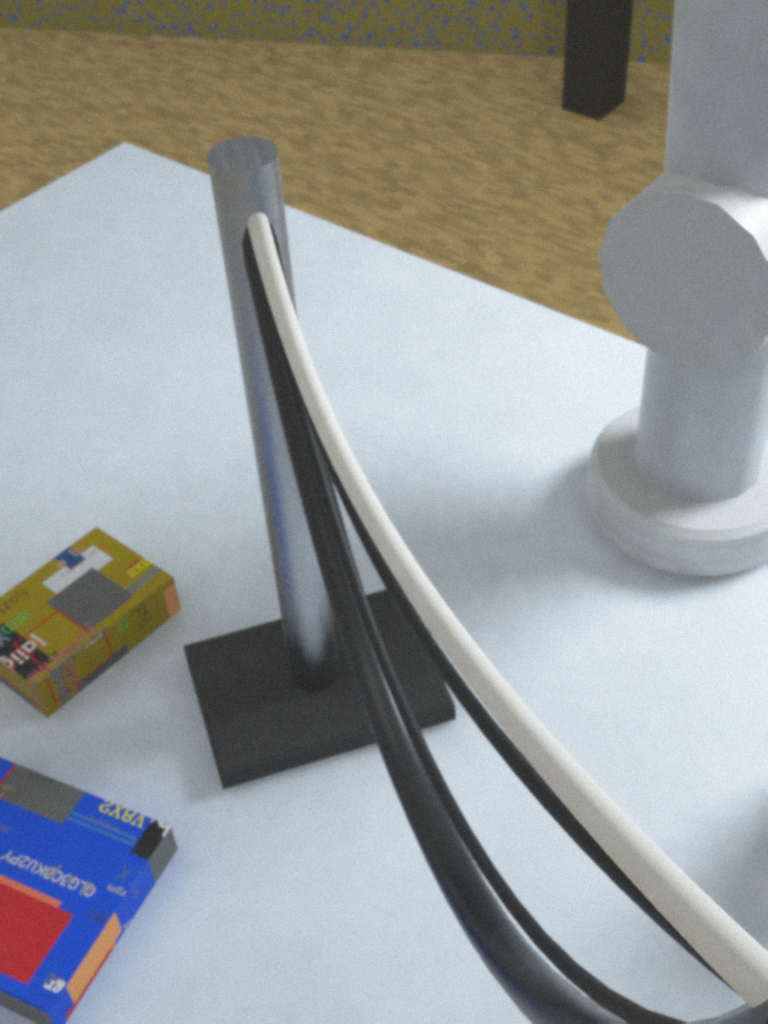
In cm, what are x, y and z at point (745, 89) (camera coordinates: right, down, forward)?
(15.0, -17.5, 52.9)

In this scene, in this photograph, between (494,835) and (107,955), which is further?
(494,835)

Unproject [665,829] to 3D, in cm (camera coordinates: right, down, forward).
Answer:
(12.9, 14.6, 58.6)

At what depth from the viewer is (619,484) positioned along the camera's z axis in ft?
2.30

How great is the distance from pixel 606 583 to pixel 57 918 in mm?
330

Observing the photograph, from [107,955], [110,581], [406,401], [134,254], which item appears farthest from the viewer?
[134,254]

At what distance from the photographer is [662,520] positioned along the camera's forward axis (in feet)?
2.23

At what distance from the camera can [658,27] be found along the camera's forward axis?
9.934ft

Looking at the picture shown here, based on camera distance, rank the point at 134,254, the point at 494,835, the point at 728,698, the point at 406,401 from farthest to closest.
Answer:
1. the point at 134,254
2. the point at 406,401
3. the point at 728,698
4. the point at 494,835

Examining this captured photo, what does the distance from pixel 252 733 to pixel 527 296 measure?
6.232ft

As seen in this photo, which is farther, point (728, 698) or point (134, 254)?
point (134, 254)

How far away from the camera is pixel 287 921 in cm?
56.2

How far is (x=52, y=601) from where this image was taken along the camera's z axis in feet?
2.20

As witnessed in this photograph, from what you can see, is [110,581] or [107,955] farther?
[110,581]

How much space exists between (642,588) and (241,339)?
302 mm

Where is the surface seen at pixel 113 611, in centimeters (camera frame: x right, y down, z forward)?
(-14.1, 5.2, 66.2)

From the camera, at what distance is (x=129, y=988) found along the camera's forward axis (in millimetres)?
544

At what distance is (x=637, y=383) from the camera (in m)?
0.82

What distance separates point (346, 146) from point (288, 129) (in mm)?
165

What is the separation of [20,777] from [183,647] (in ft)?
0.35

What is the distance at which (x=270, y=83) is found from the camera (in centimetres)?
311.4

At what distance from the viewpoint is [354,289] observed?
0.91 m

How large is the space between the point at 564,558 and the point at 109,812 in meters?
0.28
